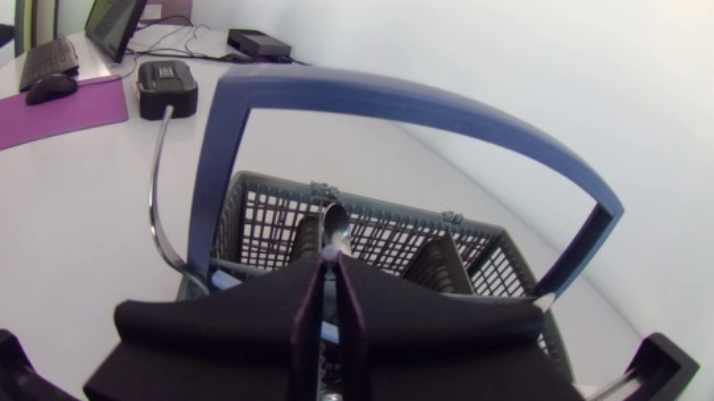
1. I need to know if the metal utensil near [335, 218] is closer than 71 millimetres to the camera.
no
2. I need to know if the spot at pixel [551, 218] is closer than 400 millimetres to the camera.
no
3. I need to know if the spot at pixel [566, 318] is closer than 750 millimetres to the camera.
yes
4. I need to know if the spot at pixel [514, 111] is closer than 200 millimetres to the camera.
no
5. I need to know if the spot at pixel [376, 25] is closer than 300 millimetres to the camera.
no
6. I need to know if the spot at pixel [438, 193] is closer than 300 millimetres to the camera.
no
